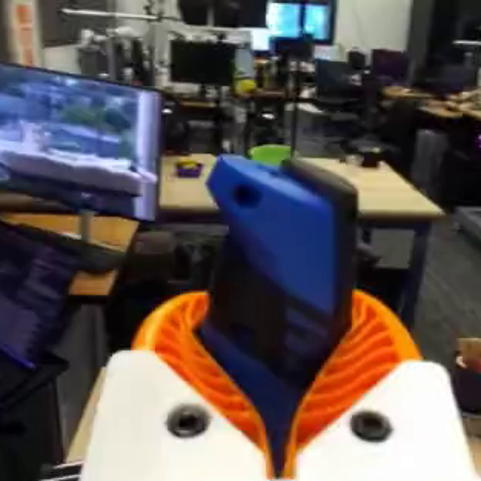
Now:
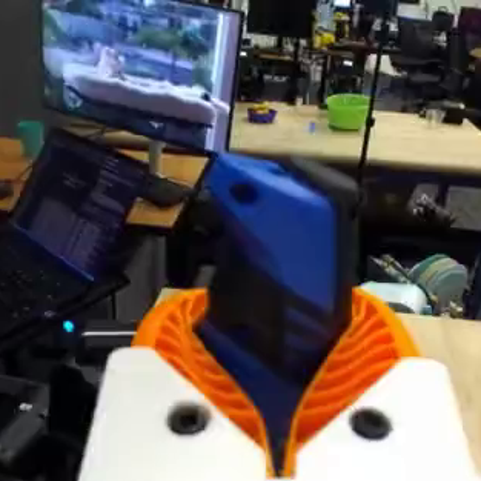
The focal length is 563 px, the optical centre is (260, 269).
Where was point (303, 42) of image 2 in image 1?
[225, 88]
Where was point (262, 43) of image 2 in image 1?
[185, 91]
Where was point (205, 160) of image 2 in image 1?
[136, 223]
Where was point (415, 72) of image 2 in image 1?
[334, 112]
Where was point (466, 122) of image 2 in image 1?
[382, 164]
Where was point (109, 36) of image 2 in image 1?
[34, 113]
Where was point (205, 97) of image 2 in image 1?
[131, 169]
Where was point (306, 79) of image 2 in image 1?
[231, 123]
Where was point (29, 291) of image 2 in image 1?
out of view
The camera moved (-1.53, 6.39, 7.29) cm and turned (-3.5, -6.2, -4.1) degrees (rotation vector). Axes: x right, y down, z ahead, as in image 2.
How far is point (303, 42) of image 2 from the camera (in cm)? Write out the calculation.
Match in image 1: (225, 88)
Lens distortion: small
With the camera's turn undone = (225, 88) rotated by (3.5, 6.2, 4.1) degrees = (300, 49)
Disparity in y = 49 - 42 = 7 px, too small to triangulate
Depth by eye ≈ 558.8 cm
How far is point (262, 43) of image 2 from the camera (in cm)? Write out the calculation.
Match in image 1: (185, 91)
Lens distortion: small
With the camera's turn undone = (185, 91) rotated by (3.5, 6.2, 4.1) degrees = (260, 51)
Disparity in y = 51 - 43 = 8 px, too small to triangulate
Depth by eye ≈ 566.0 cm
